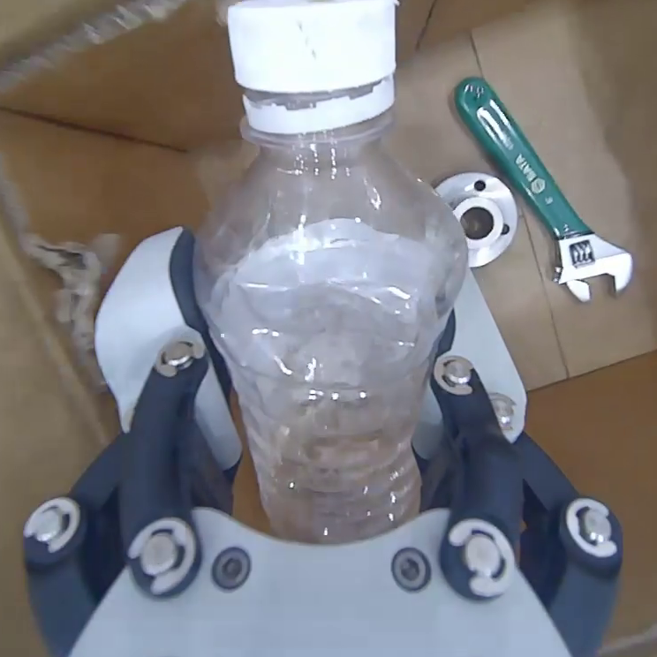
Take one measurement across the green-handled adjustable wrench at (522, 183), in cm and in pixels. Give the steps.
Actual size ≈ 13.7 cm
Edge pixels: (454, 100), (598, 275)
Apparent size = √((598 - 454)² + (275 - 100)²) = 227 px
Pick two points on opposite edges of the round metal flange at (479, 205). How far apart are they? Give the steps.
Actual size ≈ 5.3 cm
Edge pixels: (465, 173), (501, 253)
Apparent size = √((501 - 465)² + (253 - 173)²) = 88 px
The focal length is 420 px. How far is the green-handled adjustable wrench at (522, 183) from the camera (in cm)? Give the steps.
Distance = focal length × actual size / apparent size = 420 × 13.7 / 227 = 25.3 cm
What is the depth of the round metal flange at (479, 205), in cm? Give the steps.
Distance = focal length × actual size / apparent size = 420 × 5.3 / 88 = 25.3 cm
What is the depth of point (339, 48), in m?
0.08
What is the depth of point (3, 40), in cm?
11.1
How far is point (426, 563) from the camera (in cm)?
5.9
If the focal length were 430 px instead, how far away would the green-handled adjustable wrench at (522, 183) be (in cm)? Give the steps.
Distance = focal length × actual size / apparent size = 430 × 13.7 / 227 = 26.0 cm
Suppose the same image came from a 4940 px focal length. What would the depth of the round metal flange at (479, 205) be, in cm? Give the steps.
Distance = focal length × actual size / apparent size = 4940 × 5.3 / 88 = 297.5 cm
